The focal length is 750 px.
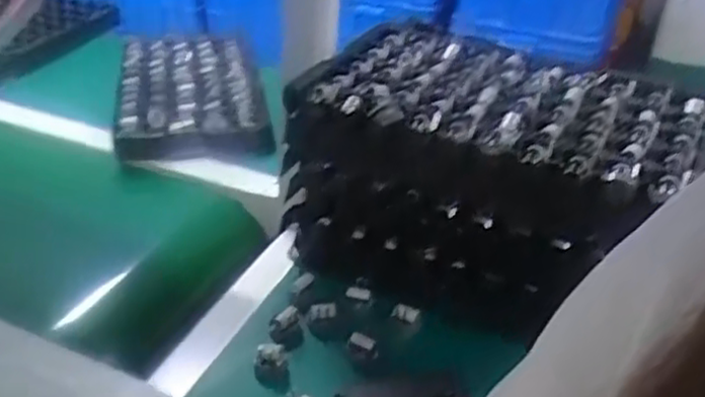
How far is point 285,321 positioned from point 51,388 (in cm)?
20.8

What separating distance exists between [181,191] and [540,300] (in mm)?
425

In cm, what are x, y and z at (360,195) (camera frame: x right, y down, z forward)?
(0.7, -0.2, 69.5)

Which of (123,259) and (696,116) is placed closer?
(696,116)

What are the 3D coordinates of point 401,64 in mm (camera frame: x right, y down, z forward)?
(47, -131, 750)

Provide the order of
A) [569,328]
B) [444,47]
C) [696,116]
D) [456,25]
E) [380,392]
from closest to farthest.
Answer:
[569,328] → [380,392] → [696,116] → [444,47] → [456,25]

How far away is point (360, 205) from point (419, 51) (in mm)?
181

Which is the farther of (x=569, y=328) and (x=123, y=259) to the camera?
(x=123, y=259)

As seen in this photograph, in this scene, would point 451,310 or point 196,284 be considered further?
point 196,284

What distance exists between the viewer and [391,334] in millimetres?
667

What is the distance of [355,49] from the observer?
2.466 ft

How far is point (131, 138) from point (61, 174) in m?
0.123

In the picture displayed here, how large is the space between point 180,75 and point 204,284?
0.384 m

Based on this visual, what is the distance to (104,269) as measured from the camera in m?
0.910

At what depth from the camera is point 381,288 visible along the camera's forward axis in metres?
0.704

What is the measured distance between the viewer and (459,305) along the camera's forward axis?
0.683 meters

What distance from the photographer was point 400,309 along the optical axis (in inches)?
27.10

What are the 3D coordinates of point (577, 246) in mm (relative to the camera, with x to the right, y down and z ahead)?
(178, 39, 619)

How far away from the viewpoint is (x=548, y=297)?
65.0 centimetres

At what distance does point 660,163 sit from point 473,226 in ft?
0.495

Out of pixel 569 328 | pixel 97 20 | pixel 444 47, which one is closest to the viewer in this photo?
pixel 569 328

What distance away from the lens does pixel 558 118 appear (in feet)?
2.182

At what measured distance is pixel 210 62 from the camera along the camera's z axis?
1.145m
